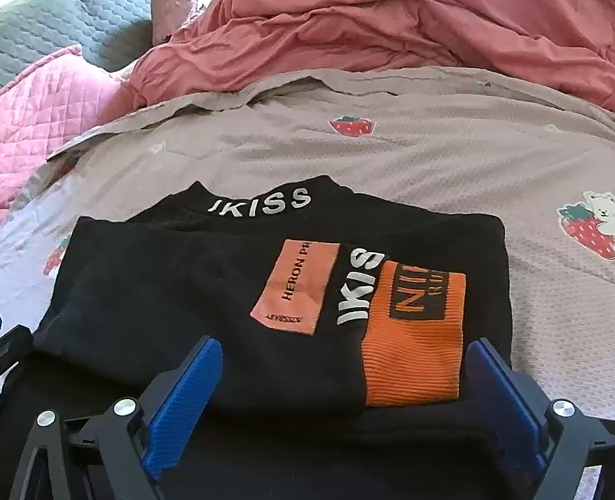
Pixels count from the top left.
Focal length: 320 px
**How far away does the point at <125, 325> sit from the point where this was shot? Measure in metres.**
The depth is 0.184 metres.

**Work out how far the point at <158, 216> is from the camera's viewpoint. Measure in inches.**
That's 11.3 inches.

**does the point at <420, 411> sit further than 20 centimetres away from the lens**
No.

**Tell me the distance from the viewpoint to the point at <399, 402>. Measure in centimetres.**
Roughly 13.2 centimetres.

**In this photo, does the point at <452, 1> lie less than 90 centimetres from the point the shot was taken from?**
Yes.

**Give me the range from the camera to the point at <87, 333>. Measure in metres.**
Approximately 0.181 metres.

